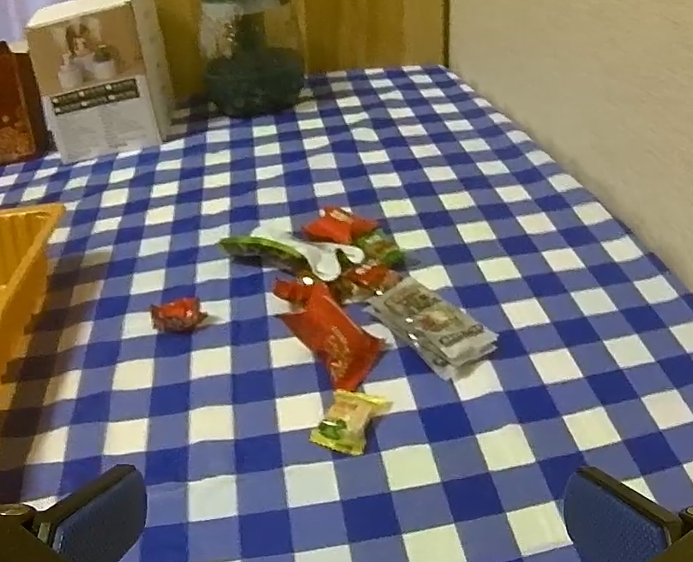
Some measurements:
Query: nearer the camera? the checked tablecloth @ (529, 411) or the spot at pixel (96, 316)
Result: The checked tablecloth @ (529, 411)
Query: nearer the camera? the spot at pixel (302, 399) or the spot at pixel (499, 32)
Result: The spot at pixel (302, 399)
Query: nearer the camera? the spot at pixel (259, 528) or the spot at pixel (417, 158)
Result: The spot at pixel (259, 528)
Query: nearer the camera? the spot at pixel (234, 214) or the spot at pixel (650, 76)
Result: The spot at pixel (650, 76)
Query: What's the length of the vector from the spot at pixel (650, 76) to the checked tablecloth @ (529, 411)? Roughly is fine.
Result: 291 mm
